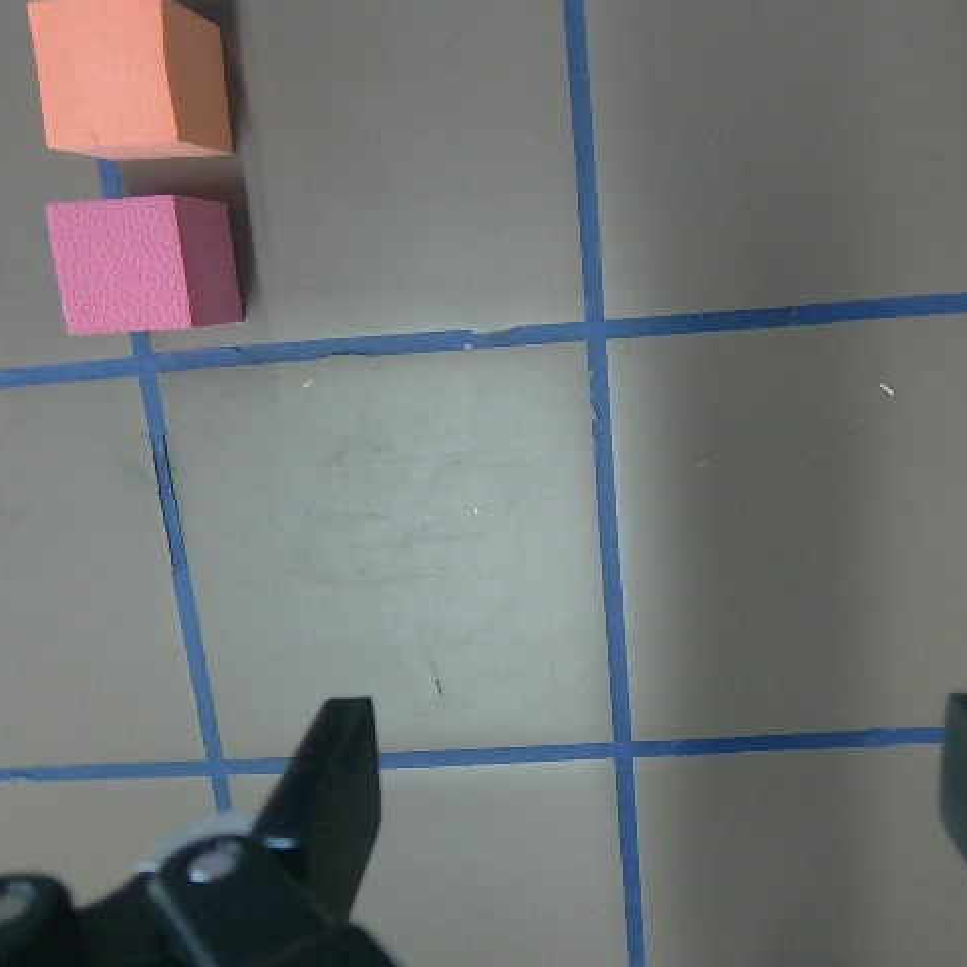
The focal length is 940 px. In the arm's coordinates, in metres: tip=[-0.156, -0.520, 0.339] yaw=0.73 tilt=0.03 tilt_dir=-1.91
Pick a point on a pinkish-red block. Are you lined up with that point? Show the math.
Pinkish-red block: pixel (142, 262)
Spot straight below the gripper: (645, 410)
Offset right in the image ≈ -0.229 m
Offset up in the image ≈ 0.080 m
Image right, in the arm's axes = (cos(yaw), sin(yaw)) = (cos(0.73), sin(0.73)) = (0.745, 0.667)
Image up, in the arm's axes = (-sin(yaw), cos(yaw)) = (-0.667, 0.745)
Move = offset right × image right + offset up × image up = -0.229 × (0.745, 0.667) + 0.080 × (-0.667, 0.745) = (-0.224, -0.093) m
New position = tip + move = (-0.156, -0.520) + (-0.224, -0.093) = (-0.380, -0.613) m
Length of the move = √((-0.224)² + (-0.093)²) = 0.243 m
Lined up (within 0.02 m)? 0.243 ≥ 0.02, so no
